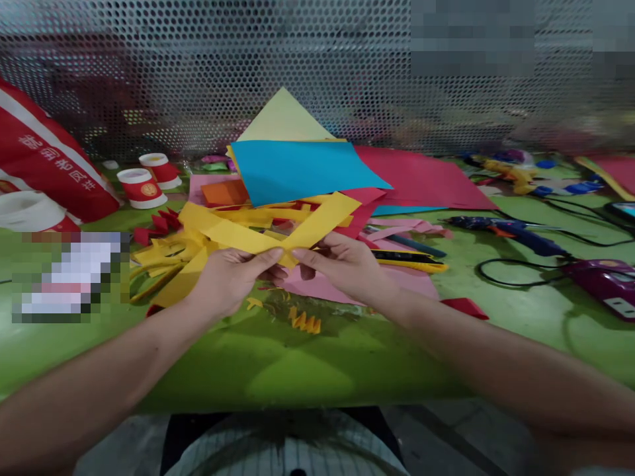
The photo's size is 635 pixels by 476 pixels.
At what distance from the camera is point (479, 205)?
516 mm

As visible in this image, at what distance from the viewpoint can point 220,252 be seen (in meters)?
0.188

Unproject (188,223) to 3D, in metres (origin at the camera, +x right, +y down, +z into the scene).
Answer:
(-0.192, -0.030, 0.277)

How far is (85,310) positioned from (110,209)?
0.236 meters

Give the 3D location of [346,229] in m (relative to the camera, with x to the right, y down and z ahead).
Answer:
(0.043, -0.018, 0.374)

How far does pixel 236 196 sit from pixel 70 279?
0.311 metres

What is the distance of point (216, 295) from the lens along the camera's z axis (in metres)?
0.162

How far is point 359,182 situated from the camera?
476mm

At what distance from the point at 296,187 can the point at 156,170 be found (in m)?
0.292

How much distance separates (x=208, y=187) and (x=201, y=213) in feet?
0.523

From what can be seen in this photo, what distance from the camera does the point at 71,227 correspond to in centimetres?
24.2

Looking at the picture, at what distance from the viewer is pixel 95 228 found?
0.911 ft

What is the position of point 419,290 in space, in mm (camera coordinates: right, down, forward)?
(131, 96, 329)

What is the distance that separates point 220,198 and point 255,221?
100mm

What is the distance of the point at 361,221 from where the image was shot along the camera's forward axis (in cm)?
39.5

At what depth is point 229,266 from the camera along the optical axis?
18.0 centimetres

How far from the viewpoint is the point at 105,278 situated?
23.0cm
